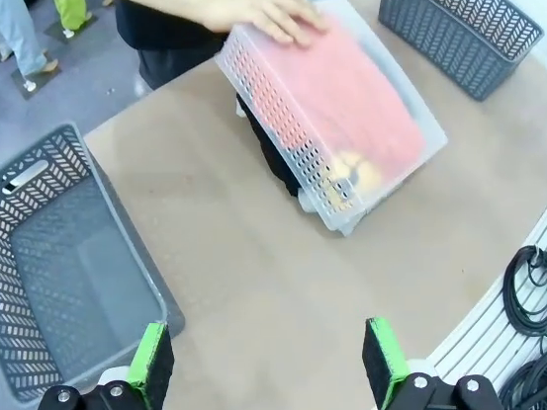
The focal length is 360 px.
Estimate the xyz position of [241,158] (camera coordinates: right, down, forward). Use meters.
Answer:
(-0.047, -0.069, 0.525)

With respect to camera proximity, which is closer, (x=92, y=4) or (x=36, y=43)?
(x=36, y=43)

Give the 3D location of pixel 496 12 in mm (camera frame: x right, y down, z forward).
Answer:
(485, -418, 586)

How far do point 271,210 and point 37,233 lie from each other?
1.208ft

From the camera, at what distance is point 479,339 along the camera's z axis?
55.4 centimetres

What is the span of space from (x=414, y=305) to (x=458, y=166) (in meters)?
0.241

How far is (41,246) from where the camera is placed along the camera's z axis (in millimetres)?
464

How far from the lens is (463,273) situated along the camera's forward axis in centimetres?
46.0

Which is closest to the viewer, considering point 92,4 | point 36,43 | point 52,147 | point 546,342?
point 52,147

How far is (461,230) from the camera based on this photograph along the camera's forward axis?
1.590ft

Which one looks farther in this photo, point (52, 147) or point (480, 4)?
point (480, 4)

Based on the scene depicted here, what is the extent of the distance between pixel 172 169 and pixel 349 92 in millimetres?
278

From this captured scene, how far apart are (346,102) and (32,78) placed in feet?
7.233

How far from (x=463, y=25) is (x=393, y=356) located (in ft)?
1.943

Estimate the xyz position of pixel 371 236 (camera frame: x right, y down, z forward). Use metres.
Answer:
(0.135, 0.043, 0.480)

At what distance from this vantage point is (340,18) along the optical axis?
456mm

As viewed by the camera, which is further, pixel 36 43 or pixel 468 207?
pixel 36 43

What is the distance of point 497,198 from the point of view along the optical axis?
506 millimetres

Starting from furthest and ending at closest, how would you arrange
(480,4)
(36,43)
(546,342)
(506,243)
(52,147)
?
(36,43)
(480,4)
(546,342)
(506,243)
(52,147)

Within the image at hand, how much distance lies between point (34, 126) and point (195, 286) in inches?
69.74

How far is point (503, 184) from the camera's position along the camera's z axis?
1.694 feet

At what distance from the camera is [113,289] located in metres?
0.445

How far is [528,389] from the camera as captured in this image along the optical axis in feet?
1.595
